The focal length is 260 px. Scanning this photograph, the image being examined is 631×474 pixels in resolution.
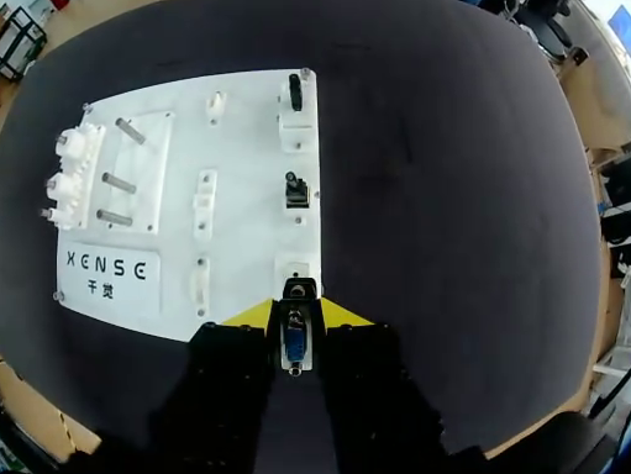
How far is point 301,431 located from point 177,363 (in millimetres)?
130

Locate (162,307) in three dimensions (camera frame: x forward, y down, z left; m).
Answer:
(0.194, 0.065, 0.131)

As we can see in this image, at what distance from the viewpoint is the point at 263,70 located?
21.7 cm

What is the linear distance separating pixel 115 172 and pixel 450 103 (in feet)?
1.17

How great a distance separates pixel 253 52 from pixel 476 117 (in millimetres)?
259

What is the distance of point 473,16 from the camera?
25.2 cm

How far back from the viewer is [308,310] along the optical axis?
121mm

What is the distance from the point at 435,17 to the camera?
245 millimetres

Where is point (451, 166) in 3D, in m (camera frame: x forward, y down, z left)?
(0.222, -0.065, -0.132)

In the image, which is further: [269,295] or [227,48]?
[227,48]

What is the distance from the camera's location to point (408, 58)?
0.23 meters

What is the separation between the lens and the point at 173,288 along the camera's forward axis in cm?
19.6

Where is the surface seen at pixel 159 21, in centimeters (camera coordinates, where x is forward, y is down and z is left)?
(23.1, -30.9, 23.0)

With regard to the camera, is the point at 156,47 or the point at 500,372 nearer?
the point at 500,372

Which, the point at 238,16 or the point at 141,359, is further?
the point at 238,16

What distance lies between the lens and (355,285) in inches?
8.23

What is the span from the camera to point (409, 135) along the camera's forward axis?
223 millimetres

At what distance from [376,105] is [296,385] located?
0.876ft

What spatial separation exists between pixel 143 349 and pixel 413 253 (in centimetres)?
26.4

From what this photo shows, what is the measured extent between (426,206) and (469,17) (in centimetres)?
35.5

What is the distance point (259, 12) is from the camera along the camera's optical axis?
0.770ft
